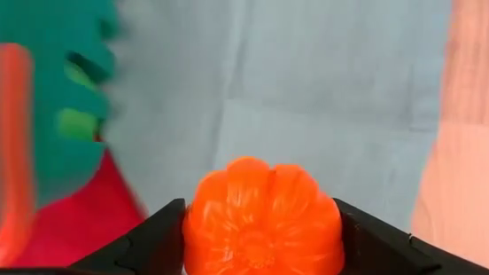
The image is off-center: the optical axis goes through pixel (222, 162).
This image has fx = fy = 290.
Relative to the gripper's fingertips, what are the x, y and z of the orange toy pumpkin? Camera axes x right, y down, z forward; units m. [0.002, 0.007, -0.027]
